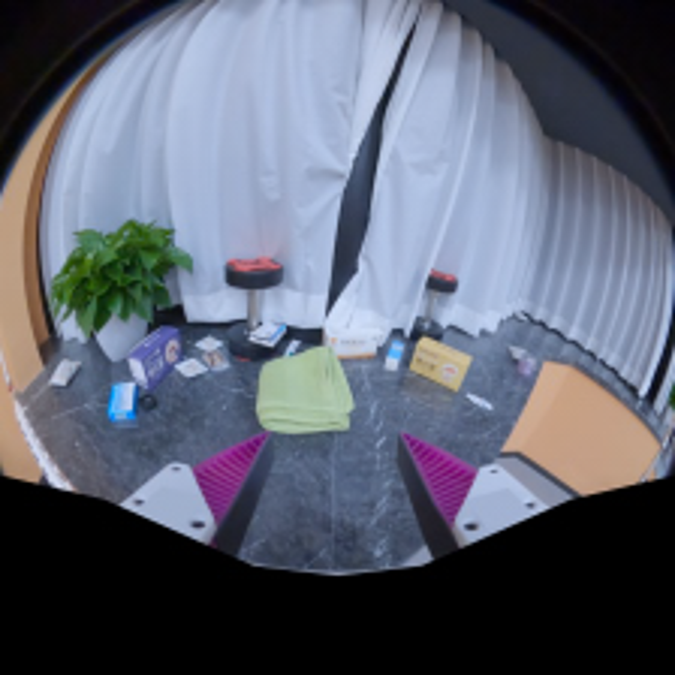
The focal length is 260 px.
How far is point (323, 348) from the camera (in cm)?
62.9
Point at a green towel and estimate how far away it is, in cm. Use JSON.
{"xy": [308, 393], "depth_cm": 56.4}
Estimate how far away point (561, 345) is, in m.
1.302
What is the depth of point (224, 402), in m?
0.567
